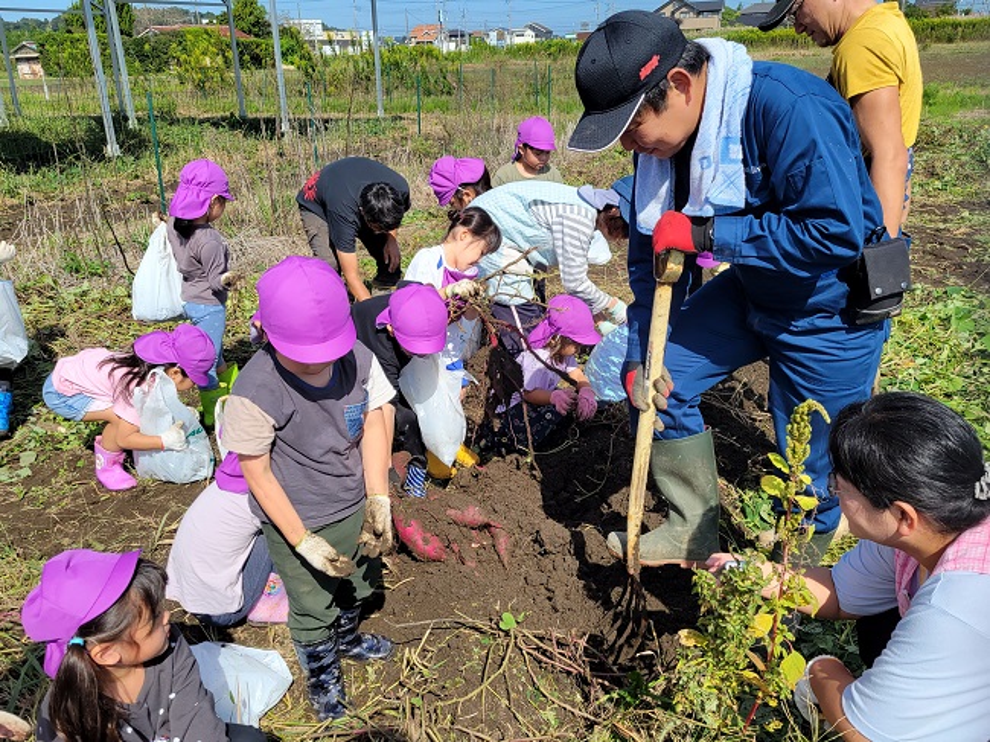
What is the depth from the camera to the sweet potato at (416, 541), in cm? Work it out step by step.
Edge pixels: (393, 517), (445, 560)
Physical size across the line of sight ≈ 26.2 cm
Apparent size = √((445 − 393)² + (560 − 517)²) = 67 px
Focal length ≈ 760 px
Distance from the camera = focal length × physical size ÷ apparent size = 760 × 26.2 ÷ 67 = 297.2 cm
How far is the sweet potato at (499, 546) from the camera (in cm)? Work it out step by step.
Edge pixels: (493, 524), (508, 569)
Physical size across the line of sight ≈ 18.2 cm
Apparent size = √((508 − 493)² + (569 − 524)²) = 47 px
Distance from the camera = focal length × physical size ÷ apparent size = 760 × 18.2 ÷ 47 = 294.3 cm
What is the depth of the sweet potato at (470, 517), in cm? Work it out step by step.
Edge pixels: (446, 511), (501, 527)
Physical size across the line of sight ≈ 22.5 cm
Apparent size = √((501 − 446)² + (527 − 511)²) = 57 px
Distance from the camera = focal length × physical size ÷ apparent size = 760 × 22.5 ÷ 57 = 300.0 cm
